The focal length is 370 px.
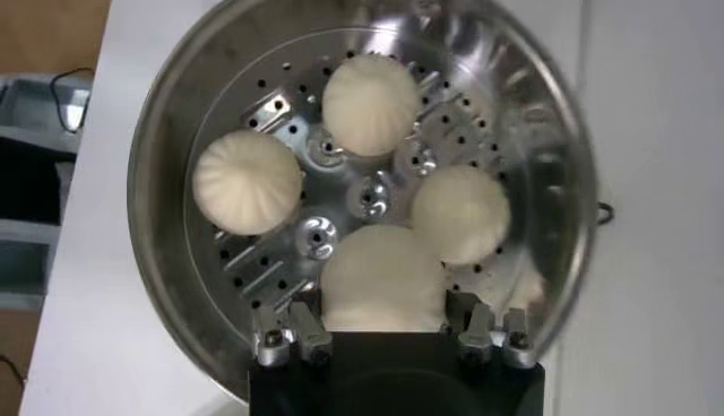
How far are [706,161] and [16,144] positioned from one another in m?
1.225

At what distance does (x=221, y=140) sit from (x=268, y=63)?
85mm

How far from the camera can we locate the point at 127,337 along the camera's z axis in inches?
15.95

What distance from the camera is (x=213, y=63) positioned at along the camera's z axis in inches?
9.91

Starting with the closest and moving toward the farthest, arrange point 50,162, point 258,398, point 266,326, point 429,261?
point 258,398 < point 266,326 < point 429,261 < point 50,162

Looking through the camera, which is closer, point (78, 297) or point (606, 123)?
point (78, 297)

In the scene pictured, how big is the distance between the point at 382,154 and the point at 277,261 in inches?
4.58

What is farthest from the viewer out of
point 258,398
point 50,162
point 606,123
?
point 50,162

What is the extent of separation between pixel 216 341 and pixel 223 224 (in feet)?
0.247

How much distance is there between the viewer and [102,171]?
0.419 m

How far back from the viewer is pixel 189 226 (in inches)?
10.89

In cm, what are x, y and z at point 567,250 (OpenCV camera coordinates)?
(13.4, 2.7, 24.6)

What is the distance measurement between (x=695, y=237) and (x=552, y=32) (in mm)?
334

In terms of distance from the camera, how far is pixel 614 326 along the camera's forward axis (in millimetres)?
464

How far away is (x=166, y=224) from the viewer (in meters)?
0.244

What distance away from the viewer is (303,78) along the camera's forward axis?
0.988ft

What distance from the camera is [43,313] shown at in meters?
0.399

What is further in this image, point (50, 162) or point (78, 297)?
point (50, 162)

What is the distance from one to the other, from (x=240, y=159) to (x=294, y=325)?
4.98 inches

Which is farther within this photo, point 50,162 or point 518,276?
point 50,162

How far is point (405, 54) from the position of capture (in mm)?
308

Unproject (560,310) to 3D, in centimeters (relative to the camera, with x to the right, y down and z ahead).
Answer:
(12.5, 6.5, 23.6)

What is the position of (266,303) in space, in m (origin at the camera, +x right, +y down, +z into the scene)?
(-0.076, 0.072, 0.283)
